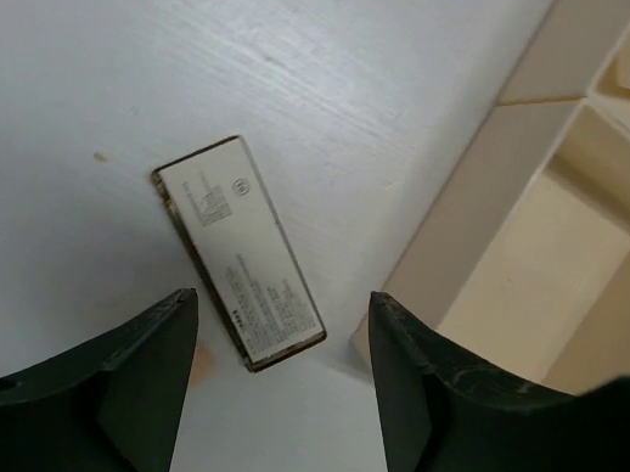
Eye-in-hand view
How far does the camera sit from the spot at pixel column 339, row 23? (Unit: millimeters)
257 mm.

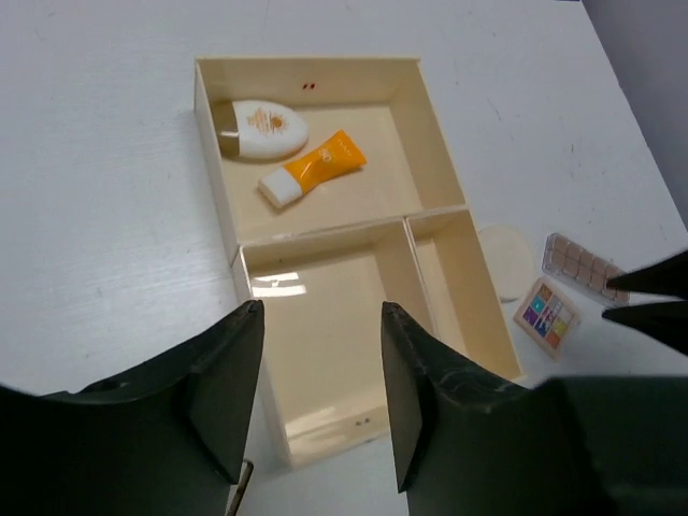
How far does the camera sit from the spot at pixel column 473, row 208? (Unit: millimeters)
502 mm.

